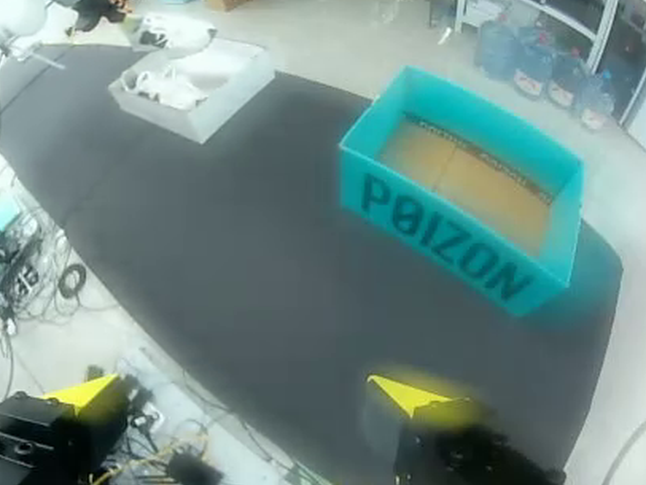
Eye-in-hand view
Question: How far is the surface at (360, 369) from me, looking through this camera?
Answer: Approx. 0.497 m.

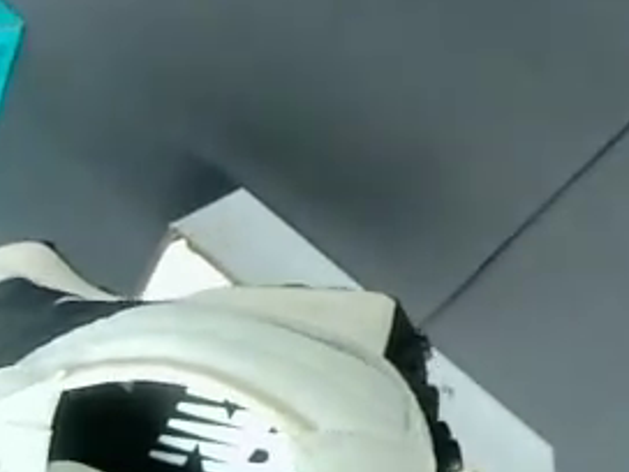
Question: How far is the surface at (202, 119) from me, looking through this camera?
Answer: Approx. 0.413 m.

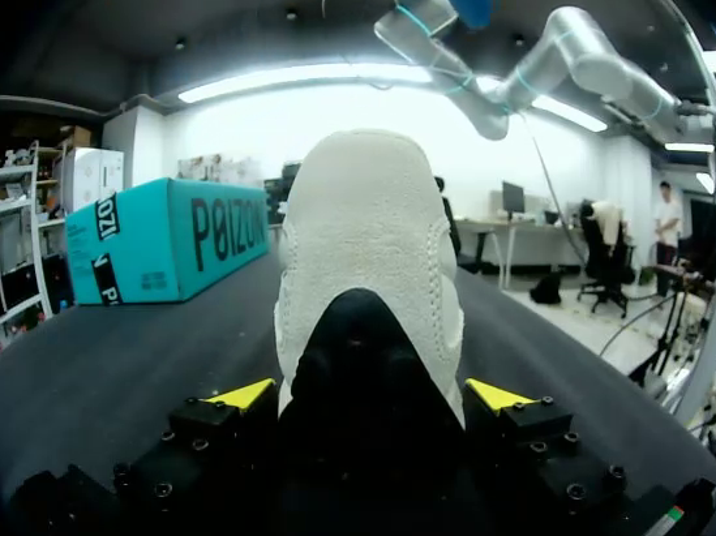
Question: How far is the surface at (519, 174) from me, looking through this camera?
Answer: Approx. 3.097 m.

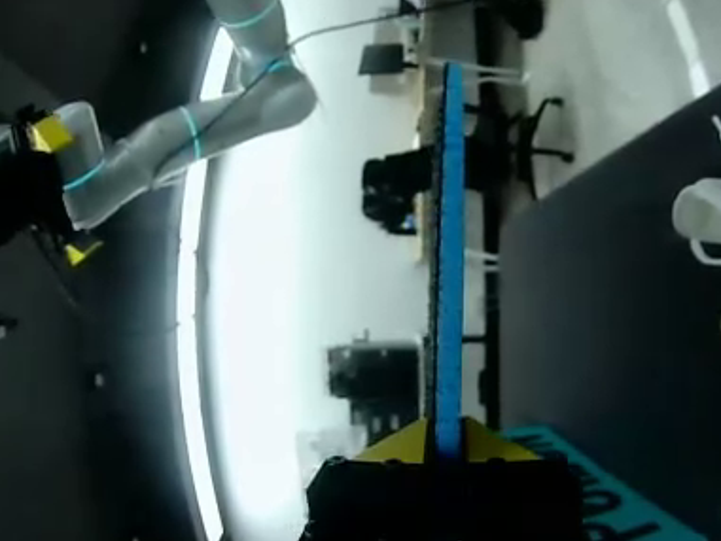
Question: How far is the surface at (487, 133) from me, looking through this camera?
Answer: Approx. 2.018 m.

